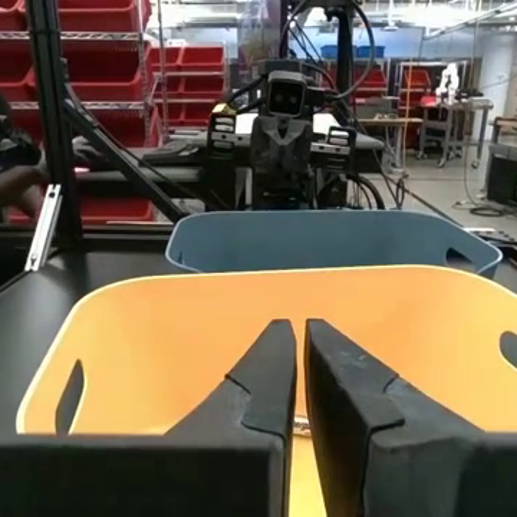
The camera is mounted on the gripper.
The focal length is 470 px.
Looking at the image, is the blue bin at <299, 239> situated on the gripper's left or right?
right

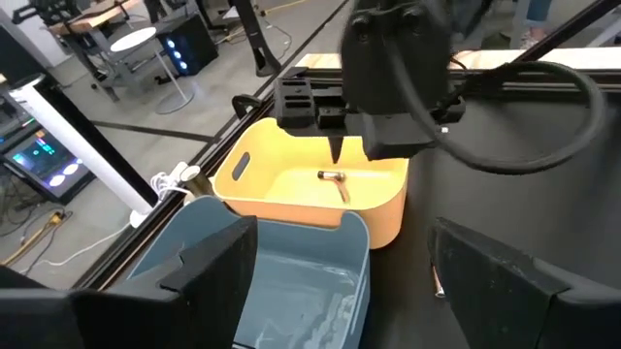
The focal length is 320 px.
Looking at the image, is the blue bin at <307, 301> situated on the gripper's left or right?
left

